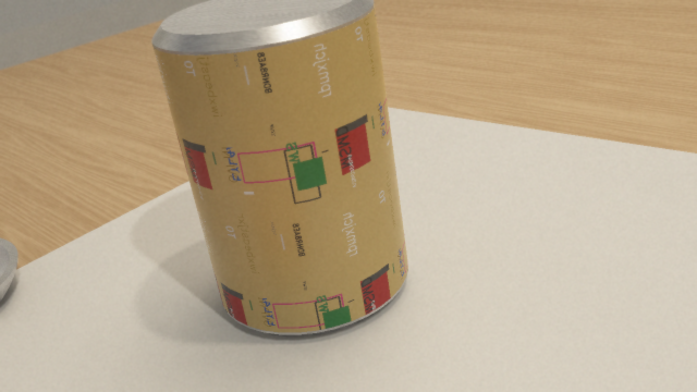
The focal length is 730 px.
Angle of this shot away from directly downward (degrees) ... 64°
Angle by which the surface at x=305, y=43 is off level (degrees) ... 88°
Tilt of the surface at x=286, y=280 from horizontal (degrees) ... 90°
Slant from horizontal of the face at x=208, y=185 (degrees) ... 90°
